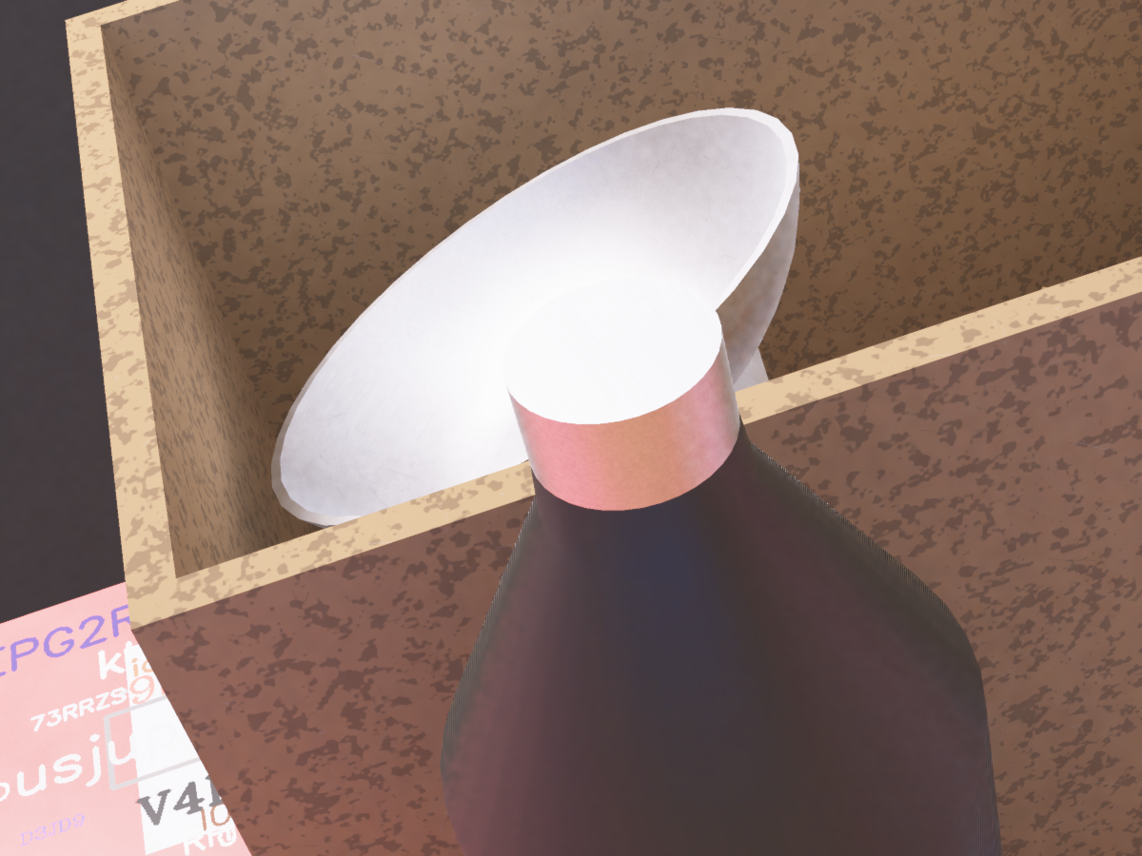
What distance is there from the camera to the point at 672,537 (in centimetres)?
26.6

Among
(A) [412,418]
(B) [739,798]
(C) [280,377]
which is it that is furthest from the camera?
(C) [280,377]

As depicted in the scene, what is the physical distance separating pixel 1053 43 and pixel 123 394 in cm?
36.0

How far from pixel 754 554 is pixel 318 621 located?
13.9 centimetres

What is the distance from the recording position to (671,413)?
254 mm

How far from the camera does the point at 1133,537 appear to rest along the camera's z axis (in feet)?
1.415

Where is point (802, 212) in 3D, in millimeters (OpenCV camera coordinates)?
(79, -74, 669)

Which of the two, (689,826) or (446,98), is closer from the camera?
(689,826)

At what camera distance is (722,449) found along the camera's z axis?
26.4 centimetres

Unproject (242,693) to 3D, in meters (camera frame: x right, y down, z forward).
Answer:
(-0.066, 0.053, 0.394)

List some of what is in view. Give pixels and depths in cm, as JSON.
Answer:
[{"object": "bowl", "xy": [526, 250], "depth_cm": 57.8}]

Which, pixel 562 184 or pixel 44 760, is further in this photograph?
pixel 44 760

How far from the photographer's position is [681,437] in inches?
10.11

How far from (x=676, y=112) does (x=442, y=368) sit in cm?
12.7

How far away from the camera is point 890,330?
711 millimetres

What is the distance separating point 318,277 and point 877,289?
0.201 metres

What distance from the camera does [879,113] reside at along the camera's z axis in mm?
652

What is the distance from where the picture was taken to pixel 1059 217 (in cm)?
69.8
